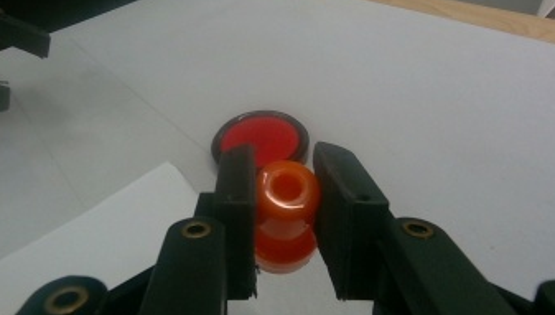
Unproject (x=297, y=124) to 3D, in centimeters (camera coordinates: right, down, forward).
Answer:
(1.4, -2.4, 26.2)

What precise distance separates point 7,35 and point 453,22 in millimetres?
428

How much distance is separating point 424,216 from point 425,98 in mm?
120

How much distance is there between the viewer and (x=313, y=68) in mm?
341

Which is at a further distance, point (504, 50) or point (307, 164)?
point (504, 50)

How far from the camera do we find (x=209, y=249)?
0.06 meters

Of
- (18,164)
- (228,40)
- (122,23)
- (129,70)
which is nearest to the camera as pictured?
(18,164)

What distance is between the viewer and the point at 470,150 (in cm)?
24.7

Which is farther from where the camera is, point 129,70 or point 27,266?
point 129,70

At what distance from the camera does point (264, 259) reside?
0.10 meters

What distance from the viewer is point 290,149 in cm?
24.5

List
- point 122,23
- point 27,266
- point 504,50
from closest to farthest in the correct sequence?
point 27,266 → point 504,50 → point 122,23

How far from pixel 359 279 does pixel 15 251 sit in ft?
0.75

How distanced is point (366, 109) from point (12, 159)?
0.959 ft

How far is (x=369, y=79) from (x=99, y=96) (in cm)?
25.6

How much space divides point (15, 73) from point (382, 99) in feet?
1.31

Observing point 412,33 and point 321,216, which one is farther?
point 412,33

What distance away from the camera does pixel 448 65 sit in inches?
12.81

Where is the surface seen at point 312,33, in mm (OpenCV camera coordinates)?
(37, -136, 394)

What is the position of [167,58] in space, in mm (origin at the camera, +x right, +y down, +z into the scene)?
(-121, -108, 383)

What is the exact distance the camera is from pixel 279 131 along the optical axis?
260 millimetres

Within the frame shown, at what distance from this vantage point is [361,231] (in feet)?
0.25

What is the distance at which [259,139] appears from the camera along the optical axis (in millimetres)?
255
